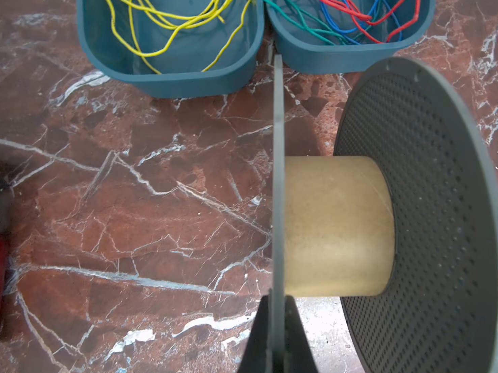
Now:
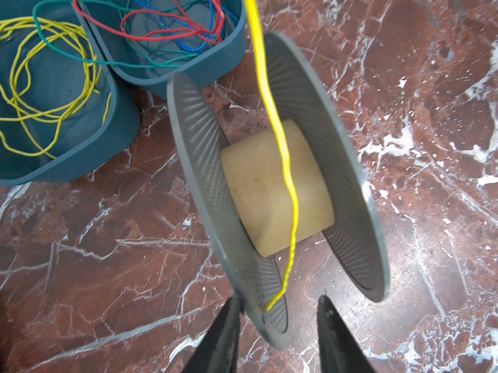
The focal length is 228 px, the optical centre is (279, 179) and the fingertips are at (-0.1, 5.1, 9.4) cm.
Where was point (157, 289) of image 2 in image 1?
[199, 252]
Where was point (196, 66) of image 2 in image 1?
[348, 53]
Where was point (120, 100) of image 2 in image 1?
[257, 49]
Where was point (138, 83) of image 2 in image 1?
[286, 39]
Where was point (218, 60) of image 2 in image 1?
[370, 57]
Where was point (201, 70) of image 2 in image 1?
[348, 57]
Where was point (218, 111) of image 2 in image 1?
[333, 105]
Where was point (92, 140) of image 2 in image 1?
[206, 76]
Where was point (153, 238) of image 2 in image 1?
[215, 200]
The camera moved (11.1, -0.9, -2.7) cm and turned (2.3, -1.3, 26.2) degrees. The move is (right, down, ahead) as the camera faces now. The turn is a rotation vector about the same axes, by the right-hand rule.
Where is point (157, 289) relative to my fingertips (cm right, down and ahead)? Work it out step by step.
Same point in image 1: (199, 252)
Lens distortion: small
With the camera's turn undone = (199, 252) rotated by (-2.3, 1.3, -26.2) degrees = (246, 289)
Disparity in x = 246 − 157 = 89 px
Pixels from centre = 246 − 279 = -33 px
Depth = (focal length × move right − pixels from centre × move ahead) / disparity = (228 × 11.1 − (-33) × (-2.7)) / 89 = (2530.8 − 89.1) / 89 = 2441.7 / 89 = 27.4 cm
Right of the camera ≈ -14.7 cm
Down from the camera ≈ 12.4 cm
Offset = (right, down, depth) − fingertips = (-14.7, 12.4, 27.4) − (-0.1, 5.1, 9.4) = (-14.6, 7.3, 18.0) cm
Between the fingers? no
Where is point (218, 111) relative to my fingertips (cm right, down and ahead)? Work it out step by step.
Same point in image 1: (333, 105)
Lens distortion: small
With the camera's turn undone = (333, 105) rotated by (-2.3, 1.3, -26.2) degrees = (302, 97)
Disparity in x = 302 − 218 = 84 px
Pixels from centre = 302 − 279 = 23 px
Depth = (focal length × move right − pixels from centre × move ahead) / disparity = (228 × 11.1 − 23 × (-2.7)) / 84 = (2530.8 − (-62.1)) / 84 = 2592.9 / 84 = 30.9 cm
Right of the camera ≈ -8.2 cm
Down from the camera ≈ -8.6 cm
Offset = (right, down, depth) − fingertips = (-8.2, -8.6, 30.9) − (-0.1, 5.1, 9.4) = (-8.1, -13.7, 21.5) cm
Between the fingers? no
